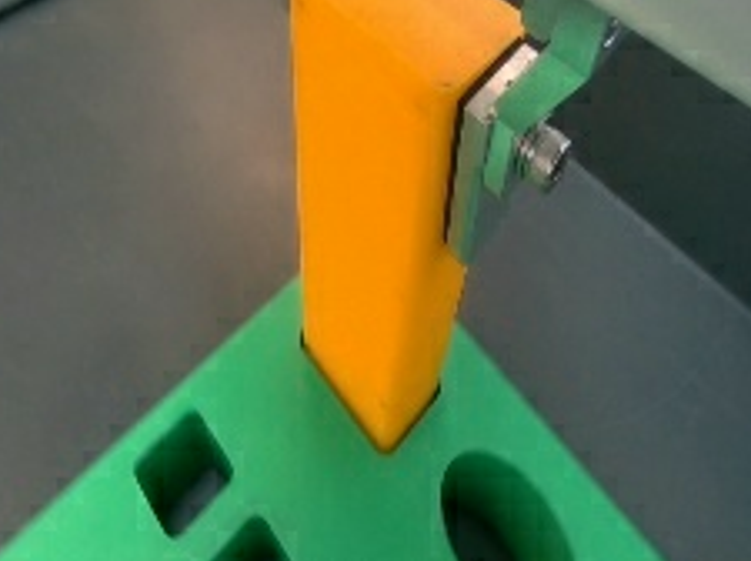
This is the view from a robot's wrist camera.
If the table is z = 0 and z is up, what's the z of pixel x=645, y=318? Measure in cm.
It's 0.0 centimetres up.
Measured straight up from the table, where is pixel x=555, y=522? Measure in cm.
It's 4.7 centimetres up.
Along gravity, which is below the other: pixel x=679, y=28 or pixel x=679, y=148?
Pixel x=679, y=148 is lower.
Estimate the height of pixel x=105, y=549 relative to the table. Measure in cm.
Its height is 4.8 centimetres.
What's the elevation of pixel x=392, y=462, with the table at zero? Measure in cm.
Its height is 4.9 centimetres.
